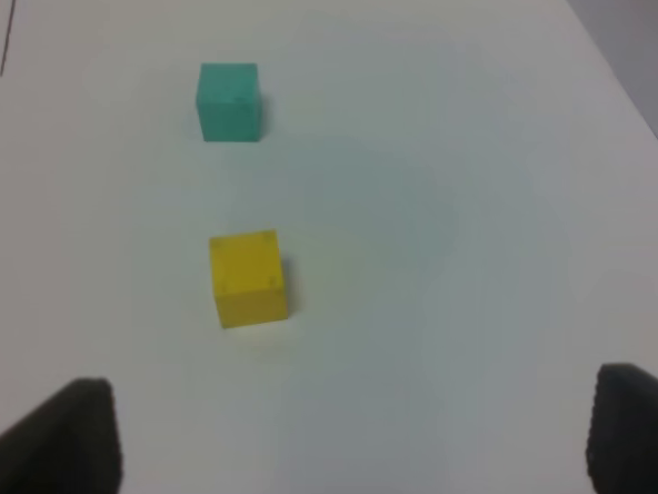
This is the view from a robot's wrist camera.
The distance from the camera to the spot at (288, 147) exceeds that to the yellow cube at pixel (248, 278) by 4.5 inches.
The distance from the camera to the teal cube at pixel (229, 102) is 18.2 inches.
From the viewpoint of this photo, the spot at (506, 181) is 18.4 inches away.
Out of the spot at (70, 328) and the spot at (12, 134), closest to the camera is the spot at (70, 328).
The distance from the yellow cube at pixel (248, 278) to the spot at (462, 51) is 11.8 inches.
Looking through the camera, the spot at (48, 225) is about 17.7 inches away.
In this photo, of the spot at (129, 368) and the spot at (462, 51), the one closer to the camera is the spot at (129, 368).
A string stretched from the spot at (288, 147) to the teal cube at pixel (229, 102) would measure 2.2 inches.
